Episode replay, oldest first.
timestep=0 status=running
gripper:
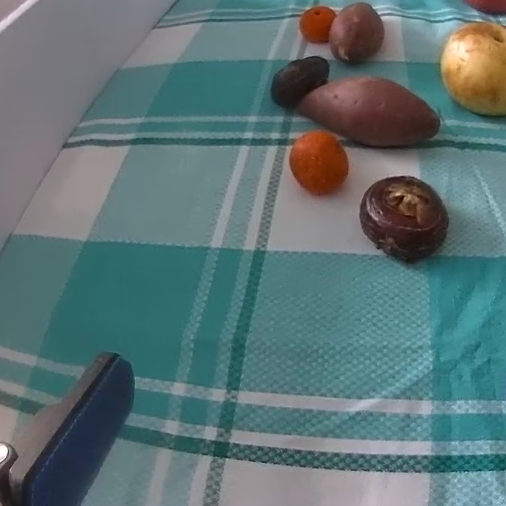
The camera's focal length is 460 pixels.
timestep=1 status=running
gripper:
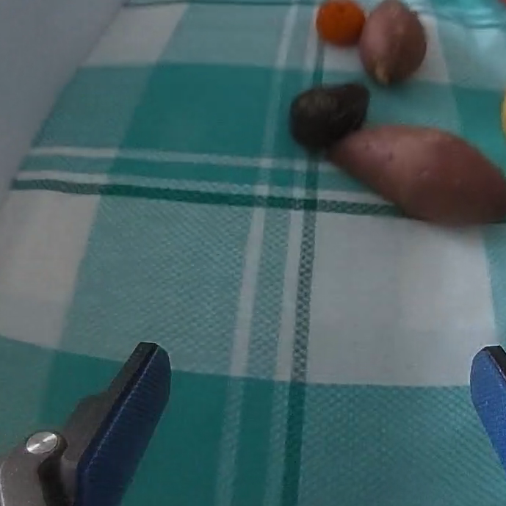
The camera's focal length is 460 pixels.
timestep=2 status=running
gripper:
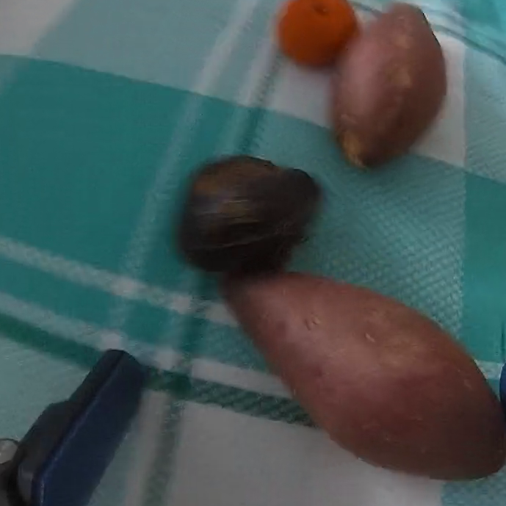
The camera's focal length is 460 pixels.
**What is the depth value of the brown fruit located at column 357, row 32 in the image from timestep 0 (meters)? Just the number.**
0.294

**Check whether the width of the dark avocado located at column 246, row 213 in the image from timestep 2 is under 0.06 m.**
yes

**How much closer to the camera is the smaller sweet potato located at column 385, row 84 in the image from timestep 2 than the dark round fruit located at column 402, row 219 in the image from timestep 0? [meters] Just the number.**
0.066

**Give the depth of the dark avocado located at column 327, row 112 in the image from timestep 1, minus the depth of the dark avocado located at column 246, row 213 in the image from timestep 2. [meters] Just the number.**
0.092

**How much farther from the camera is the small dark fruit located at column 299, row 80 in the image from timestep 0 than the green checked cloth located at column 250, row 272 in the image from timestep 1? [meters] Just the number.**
0.085

